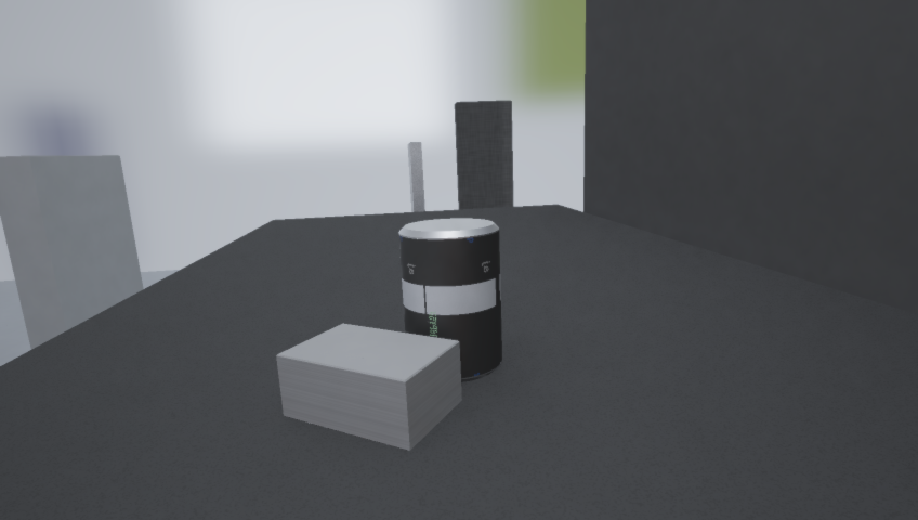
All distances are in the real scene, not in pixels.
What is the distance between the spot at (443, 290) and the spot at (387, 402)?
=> about 9.1 cm
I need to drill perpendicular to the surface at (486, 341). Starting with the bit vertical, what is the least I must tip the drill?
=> about 90°
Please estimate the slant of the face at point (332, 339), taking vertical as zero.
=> about 90°
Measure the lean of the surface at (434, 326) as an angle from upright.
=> about 0°
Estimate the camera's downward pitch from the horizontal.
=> about 12°
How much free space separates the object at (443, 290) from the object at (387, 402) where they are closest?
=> about 1.5 cm
